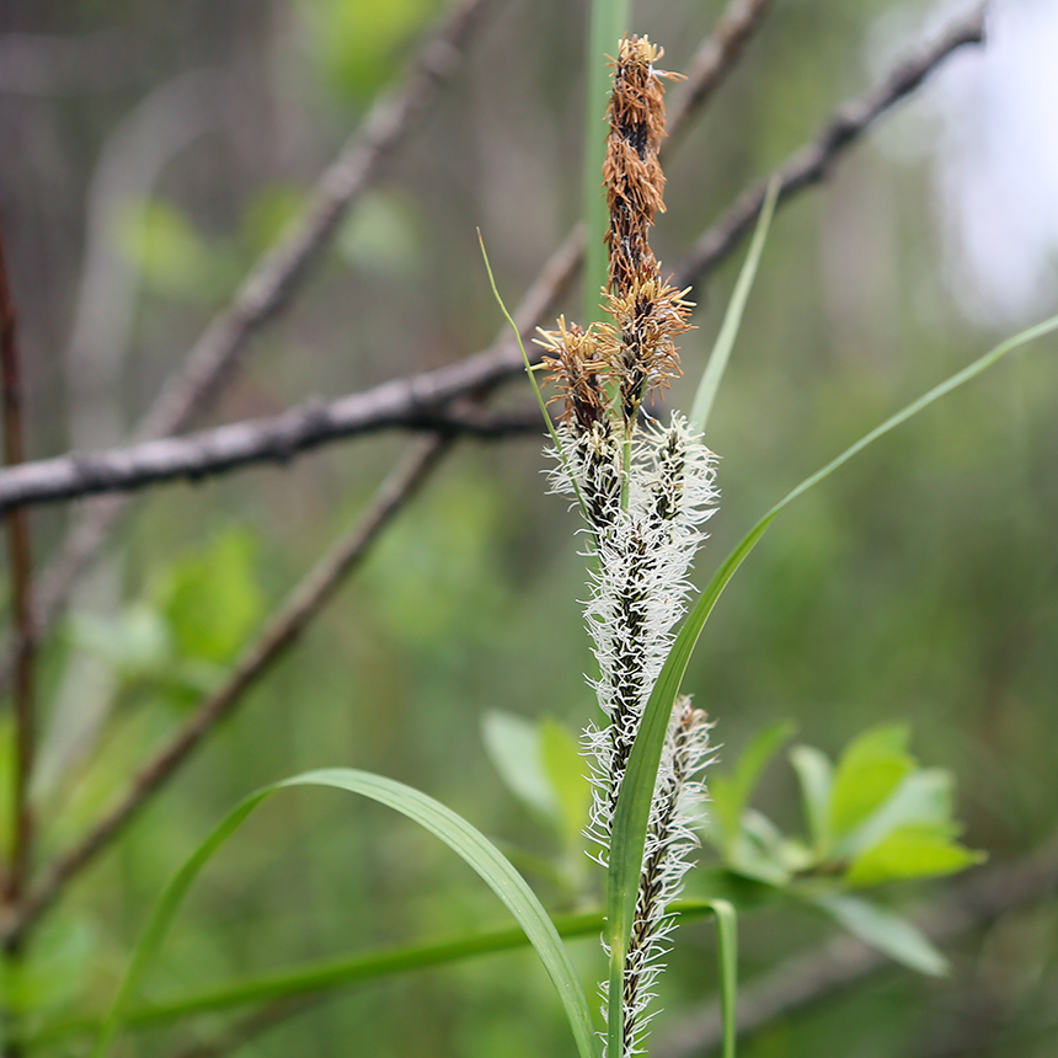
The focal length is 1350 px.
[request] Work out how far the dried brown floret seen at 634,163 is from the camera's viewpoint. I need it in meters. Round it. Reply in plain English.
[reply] The dried brown floret seen at 634,163 lies at roughly 0.12 m from the camera.
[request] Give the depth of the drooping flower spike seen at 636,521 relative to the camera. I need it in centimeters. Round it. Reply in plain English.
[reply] The drooping flower spike seen at 636,521 has a depth from the camera of 13 cm.
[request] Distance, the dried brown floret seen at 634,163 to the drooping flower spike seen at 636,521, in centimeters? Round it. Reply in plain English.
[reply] distance from the dried brown floret seen at 634,163 to the drooping flower spike seen at 636,521 is roughly 3 cm
